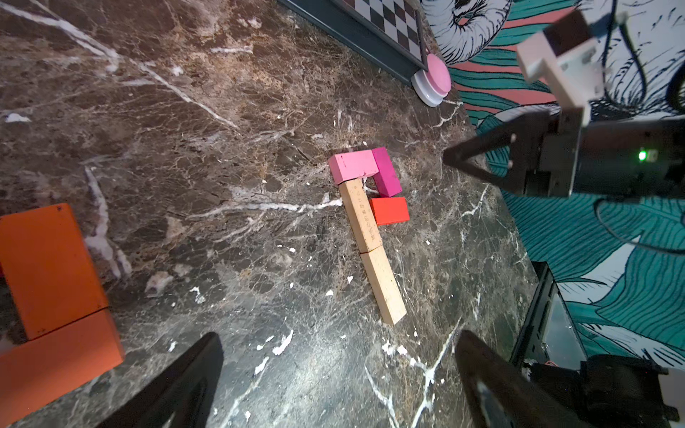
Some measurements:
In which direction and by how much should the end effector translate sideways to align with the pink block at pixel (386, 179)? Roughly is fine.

It comes to 63 millimetres to the right.

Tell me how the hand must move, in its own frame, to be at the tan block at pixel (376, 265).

The gripper should go 43 millimetres to the right, 80 millimetres down and 142 millimetres forward.

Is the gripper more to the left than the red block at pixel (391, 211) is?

Yes.

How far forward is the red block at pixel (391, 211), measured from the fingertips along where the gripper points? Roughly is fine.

About 194 millimetres, forward only.

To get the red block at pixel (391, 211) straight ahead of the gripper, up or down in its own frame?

For pointing at the red block at pixel (391, 211), the required vertical shift in the gripper frame is down.

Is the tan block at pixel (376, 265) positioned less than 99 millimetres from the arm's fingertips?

No.

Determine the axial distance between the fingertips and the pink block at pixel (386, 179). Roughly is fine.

Looks like 221 millimetres.

